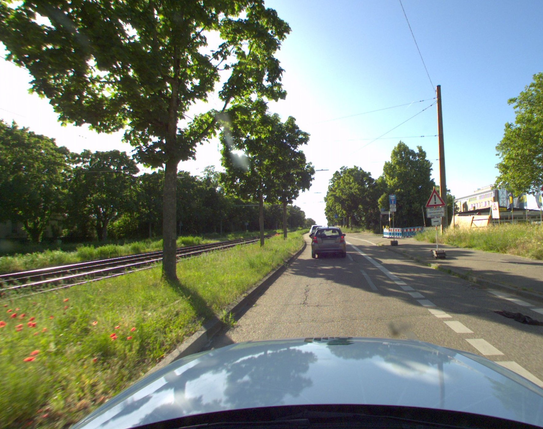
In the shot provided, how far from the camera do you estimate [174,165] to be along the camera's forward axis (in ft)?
25.3

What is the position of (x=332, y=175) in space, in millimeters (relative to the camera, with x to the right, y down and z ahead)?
(13067, -8020, 60985)

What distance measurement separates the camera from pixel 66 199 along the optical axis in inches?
1366

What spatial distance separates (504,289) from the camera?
19.8 ft

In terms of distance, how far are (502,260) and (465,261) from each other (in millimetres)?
1295

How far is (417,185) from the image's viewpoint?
3976cm

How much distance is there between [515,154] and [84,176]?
150ft

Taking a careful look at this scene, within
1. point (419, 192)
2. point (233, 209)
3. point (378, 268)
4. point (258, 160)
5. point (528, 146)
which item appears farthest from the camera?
point (233, 209)

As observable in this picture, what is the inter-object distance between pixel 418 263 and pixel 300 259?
5.29 metres

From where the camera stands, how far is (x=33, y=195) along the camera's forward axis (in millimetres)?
29761

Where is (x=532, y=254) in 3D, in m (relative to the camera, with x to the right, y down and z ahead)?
(9.24, 1.38, 9.05)

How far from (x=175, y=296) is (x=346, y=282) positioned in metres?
4.24

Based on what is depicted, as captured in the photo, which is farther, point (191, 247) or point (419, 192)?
point (419, 192)

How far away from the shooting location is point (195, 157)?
7.78m

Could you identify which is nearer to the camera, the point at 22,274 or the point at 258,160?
the point at 22,274

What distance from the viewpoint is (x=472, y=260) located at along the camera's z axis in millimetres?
9892

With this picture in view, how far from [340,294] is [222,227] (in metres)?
76.1

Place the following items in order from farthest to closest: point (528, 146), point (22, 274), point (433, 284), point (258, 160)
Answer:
point (528, 146), point (258, 160), point (22, 274), point (433, 284)

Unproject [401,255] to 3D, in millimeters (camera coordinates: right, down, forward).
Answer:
(6724, 2073, 14358)

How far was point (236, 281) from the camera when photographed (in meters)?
6.92

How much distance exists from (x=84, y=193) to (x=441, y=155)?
38.3 m

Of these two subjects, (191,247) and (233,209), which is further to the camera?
(233,209)

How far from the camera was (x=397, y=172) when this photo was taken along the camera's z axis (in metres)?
40.6
